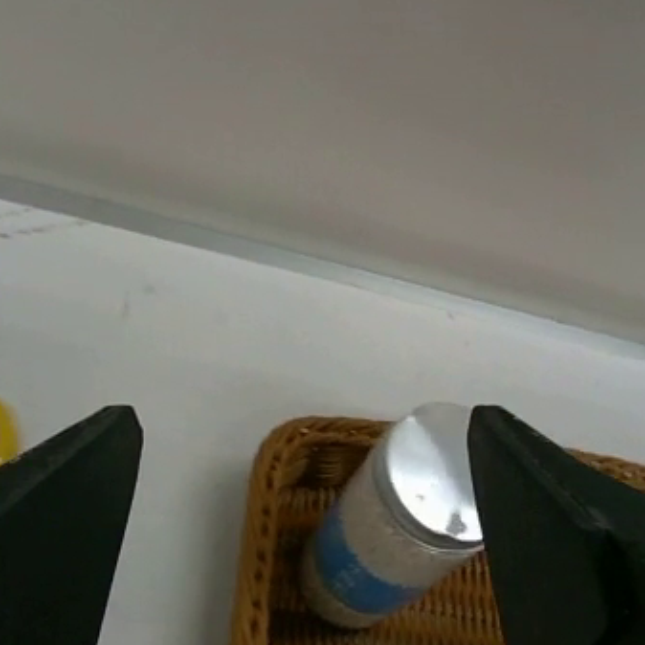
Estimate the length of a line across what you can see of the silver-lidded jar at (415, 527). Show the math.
Actual span ≈ 5.7 cm
Edges: (350, 479), (462, 562)
Span in the image = √((462 - 350)² + (562 - 479)²) = 139 px
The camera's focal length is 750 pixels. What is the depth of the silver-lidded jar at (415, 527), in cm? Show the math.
Distance = focal length · actual span / span in the image = 750 · 5.7 / 139 = 30.8 cm
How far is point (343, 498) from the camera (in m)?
0.329
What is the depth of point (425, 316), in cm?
54.3
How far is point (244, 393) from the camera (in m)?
0.467
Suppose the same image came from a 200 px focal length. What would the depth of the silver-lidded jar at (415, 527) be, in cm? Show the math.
Distance = focal length · actual span / span in the image = 200 · 5.7 / 139 = 8.2 cm
